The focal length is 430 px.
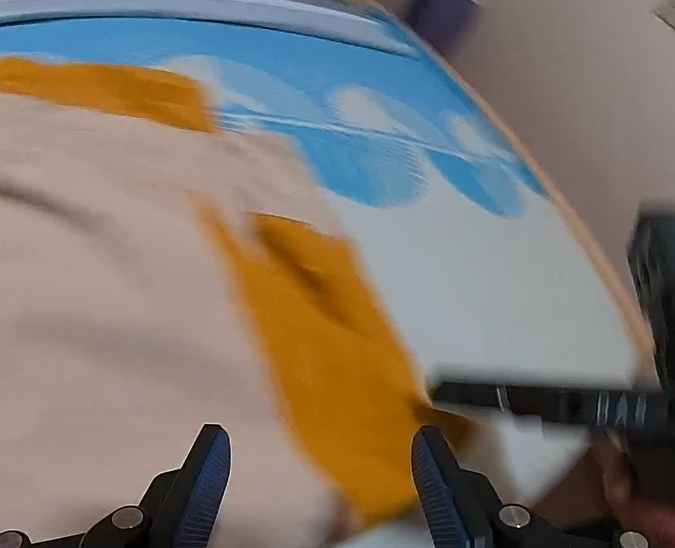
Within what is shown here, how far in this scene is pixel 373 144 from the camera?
61.9 cm

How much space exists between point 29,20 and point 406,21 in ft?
3.971

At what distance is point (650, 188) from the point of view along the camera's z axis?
1.024 meters

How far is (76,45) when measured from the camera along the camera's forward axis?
1.440ft

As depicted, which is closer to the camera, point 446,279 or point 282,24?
point 446,279

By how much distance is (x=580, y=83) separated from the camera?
1.103m

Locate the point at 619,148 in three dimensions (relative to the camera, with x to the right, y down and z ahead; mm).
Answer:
(856, -407, 1067)

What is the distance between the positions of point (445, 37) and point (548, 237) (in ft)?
3.008

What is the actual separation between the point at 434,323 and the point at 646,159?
108.1 cm

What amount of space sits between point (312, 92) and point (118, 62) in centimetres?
29.6

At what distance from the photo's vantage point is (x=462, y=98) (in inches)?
40.21

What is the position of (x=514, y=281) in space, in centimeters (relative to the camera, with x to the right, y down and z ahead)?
(25.9, 0.7, 59.4)

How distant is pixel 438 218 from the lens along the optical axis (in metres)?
0.580

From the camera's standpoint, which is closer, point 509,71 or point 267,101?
point 267,101

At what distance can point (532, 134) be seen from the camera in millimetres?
1273

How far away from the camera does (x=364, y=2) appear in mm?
1194

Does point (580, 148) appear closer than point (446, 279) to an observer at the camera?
No
